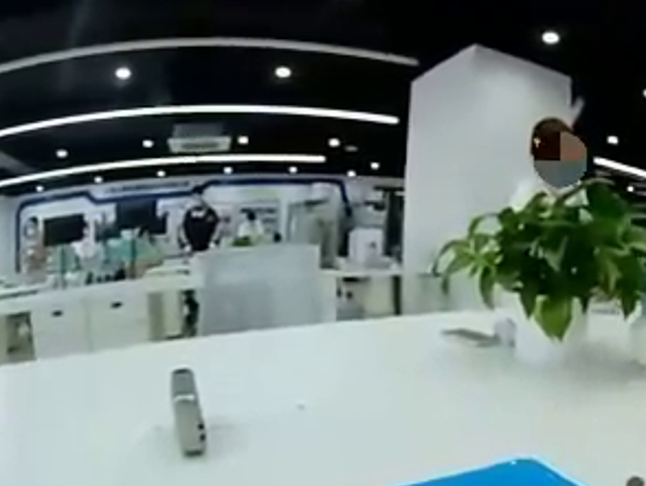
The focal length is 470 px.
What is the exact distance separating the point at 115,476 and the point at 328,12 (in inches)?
128.43

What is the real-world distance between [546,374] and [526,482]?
0.44 m

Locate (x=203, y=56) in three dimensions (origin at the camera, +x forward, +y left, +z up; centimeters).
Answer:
(381.1, 116.1, 165.4)

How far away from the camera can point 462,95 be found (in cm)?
303.6

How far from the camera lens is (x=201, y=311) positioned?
1643mm

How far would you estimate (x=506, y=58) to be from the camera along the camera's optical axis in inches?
117.09

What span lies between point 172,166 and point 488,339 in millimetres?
5147

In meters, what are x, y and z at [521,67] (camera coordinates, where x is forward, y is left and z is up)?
(2.994, -1.307, 1.342)

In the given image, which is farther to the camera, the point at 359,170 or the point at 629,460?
the point at 359,170

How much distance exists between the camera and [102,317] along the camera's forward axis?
2369 millimetres

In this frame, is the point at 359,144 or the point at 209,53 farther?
the point at 359,144

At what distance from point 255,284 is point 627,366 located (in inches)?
51.41

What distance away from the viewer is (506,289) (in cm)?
75.7

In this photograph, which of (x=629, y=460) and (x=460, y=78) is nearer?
(x=629, y=460)

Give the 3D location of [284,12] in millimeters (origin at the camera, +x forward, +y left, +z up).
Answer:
(3092, 405, 1665)

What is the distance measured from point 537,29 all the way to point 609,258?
287.2 centimetres

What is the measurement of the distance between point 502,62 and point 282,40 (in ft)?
5.58

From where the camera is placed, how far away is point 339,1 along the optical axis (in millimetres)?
2925

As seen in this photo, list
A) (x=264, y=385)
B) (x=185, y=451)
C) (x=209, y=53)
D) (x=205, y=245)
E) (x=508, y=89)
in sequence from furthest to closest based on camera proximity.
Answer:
(x=205, y=245) → (x=209, y=53) → (x=508, y=89) → (x=264, y=385) → (x=185, y=451)

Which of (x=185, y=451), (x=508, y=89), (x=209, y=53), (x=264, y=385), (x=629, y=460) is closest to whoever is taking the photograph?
(x=629, y=460)

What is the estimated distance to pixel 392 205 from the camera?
199.34 inches

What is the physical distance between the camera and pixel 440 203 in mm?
3217

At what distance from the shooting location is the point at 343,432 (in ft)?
1.69
